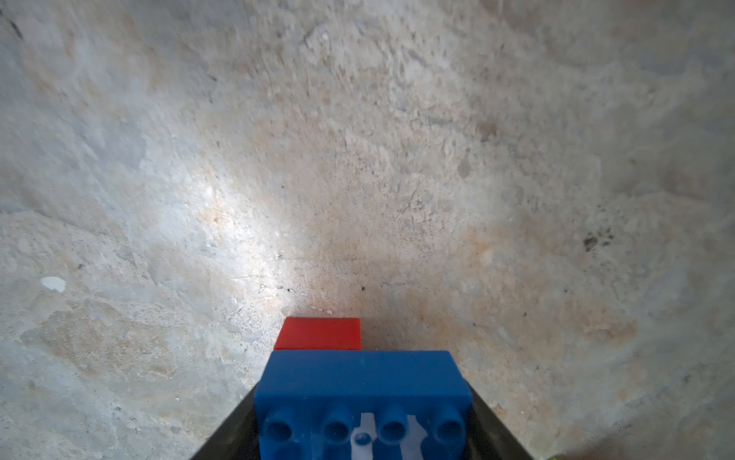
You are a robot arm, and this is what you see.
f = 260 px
Operator: I need the approach-axis distance from the fingertips to the red brick located at (320, 333).
Robot: 1.4 cm
Operator: How far apart sideways are the gripper tips and the red brick located at (320, 333), and in what direction?
Robot: Left: 1.5 cm
Operator: State the up/down offset of the red brick located at (320, 333) from the gripper's pointing line in the tool frame.
Robot: Up: 1.2 cm
